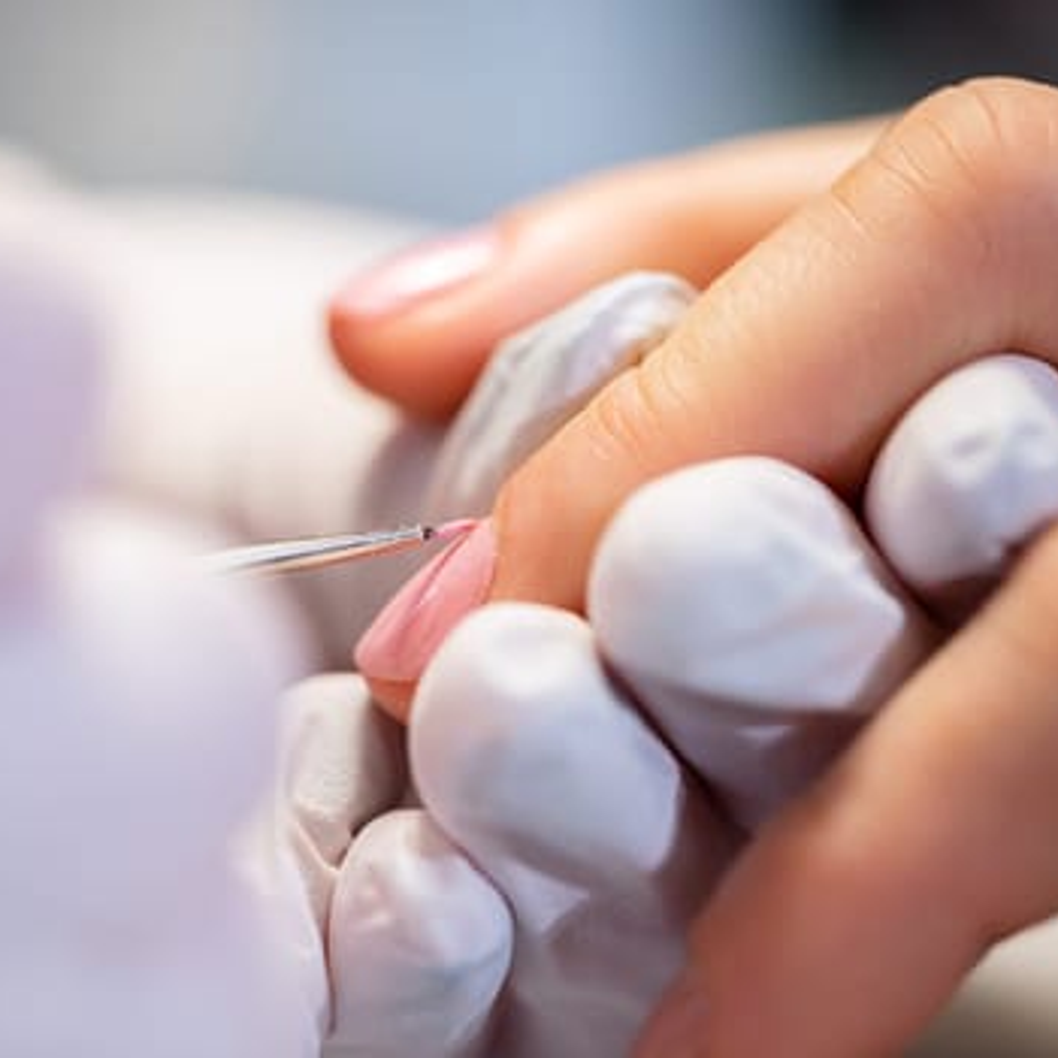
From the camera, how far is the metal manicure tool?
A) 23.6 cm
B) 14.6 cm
A) 23.6 cm

